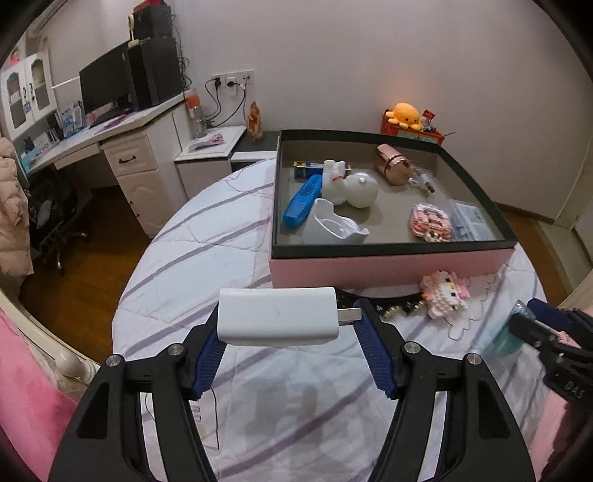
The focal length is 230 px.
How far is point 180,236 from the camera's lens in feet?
0.80

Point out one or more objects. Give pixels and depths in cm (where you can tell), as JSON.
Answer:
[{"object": "monitor", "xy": [103, 85]}, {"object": "rose-gold cylinder", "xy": [394, 162], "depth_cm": 28.5}, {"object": "white plug-in charger", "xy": [278, 319], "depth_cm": 8.5}]

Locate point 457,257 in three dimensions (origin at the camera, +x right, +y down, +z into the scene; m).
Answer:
(0.155, 0.012, 0.171)

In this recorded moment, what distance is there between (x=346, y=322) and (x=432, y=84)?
4.781 ft

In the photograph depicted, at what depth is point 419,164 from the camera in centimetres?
33.2

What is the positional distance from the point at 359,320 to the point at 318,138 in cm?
29.2

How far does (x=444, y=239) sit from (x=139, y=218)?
1.35 metres

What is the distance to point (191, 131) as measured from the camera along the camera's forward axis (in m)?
1.09

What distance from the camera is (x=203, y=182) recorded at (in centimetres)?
108.7

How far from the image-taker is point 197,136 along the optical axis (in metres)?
1.11

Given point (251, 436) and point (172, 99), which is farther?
point (172, 99)

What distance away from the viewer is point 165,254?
0.23m

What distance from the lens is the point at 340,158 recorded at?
0.34m

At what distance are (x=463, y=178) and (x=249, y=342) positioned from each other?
0.35 m

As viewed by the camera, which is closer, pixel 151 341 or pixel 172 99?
pixel 151 341

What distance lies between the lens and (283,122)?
118.1cm

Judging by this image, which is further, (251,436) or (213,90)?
(213,90)

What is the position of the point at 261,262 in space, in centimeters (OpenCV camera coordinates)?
(-2.9, 1.8, 22.0)
